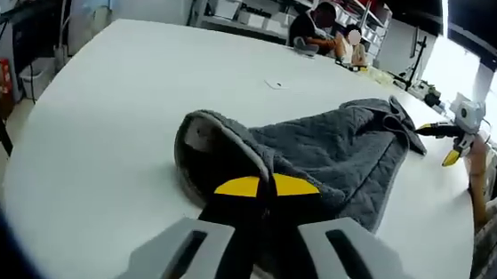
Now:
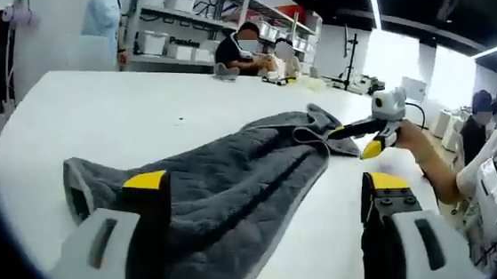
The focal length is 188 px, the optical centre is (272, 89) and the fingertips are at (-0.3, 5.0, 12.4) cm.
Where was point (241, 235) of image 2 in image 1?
[360, 203]
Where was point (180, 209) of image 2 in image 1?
[323, 175]
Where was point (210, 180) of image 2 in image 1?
[330, 149]
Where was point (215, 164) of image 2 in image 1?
[333, 134]
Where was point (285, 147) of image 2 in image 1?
[376, 131]
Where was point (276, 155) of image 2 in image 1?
[370, 136]
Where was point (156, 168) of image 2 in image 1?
[281, 130]
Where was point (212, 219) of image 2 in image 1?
[351, 188]
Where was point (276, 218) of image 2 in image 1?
[380, 191]
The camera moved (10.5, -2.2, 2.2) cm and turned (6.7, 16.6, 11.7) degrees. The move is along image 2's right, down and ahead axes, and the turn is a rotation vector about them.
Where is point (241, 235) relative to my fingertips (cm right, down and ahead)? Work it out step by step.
Same point in image 1: (360, 203)
Lens distortion: too large to triangulate
Depth ≈ 14.9 cm
Right of the camera ≈ -3.2 cm
Down from the camera ≈ 15.1 cm
From the fingertips = (right, down, depth) - fingertips = (-3.2, 15.1, 14.9) - (-0.3, 5.0, 12.4) = (-2.9, 10.1, 2.5) cm
Between the fingers? no
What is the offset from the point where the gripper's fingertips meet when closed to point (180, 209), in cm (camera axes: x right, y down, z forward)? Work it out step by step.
Same point in image 1: (323, 175)
Lens distortion: too large to triangulate
Depth ≈ 14.0 cm
Right of the camera ≈ -9.0 cm
Down from the camera ≈ 11.7 cm
From the fingertips = (right, down, depth) - fingertips = (-9.0, 11.7, 14.0) - (-0.3, 5.0, 12.4) = (-8.7, 6.7, 1.6) cm
Between the fingers? no
